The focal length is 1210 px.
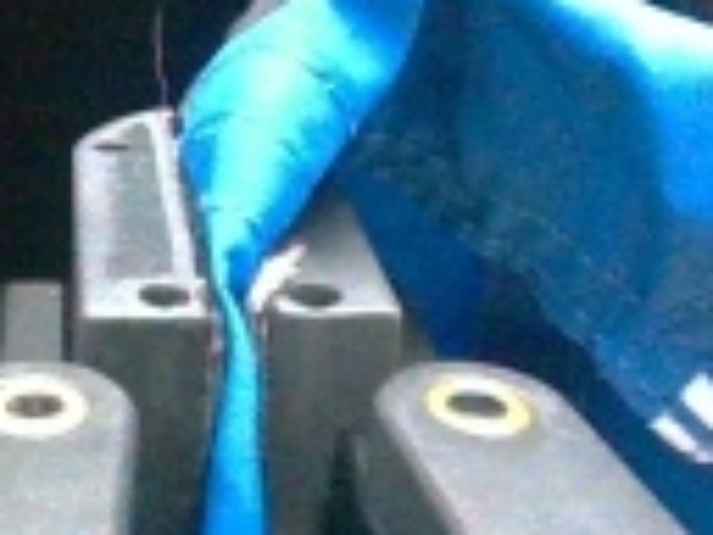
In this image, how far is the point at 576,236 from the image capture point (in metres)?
0.121

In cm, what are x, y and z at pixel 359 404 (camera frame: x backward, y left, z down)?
(-8.6, 0.0, 0.9)

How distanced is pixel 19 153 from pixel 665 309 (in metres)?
1.344

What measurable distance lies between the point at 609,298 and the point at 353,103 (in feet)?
0.124

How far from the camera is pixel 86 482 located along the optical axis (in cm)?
6.6

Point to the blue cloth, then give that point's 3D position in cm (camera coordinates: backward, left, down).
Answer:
[531, 181], at (-12.0, -1.6, -0.8)

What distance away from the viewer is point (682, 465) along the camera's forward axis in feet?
0.468

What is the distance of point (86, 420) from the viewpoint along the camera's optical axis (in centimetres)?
7.2

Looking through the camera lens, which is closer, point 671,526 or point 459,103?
point 671,526

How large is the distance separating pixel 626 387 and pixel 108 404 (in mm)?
75

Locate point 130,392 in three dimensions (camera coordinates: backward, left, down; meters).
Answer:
(-0.081, 0.015, 0.008)

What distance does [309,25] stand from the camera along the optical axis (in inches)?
4.00

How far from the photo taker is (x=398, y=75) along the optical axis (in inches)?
4.50

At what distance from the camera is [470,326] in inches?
5.85

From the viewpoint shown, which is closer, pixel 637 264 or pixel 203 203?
pixel 203 203

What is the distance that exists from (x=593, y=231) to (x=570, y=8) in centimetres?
2.5

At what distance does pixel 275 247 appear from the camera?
0.093 metres
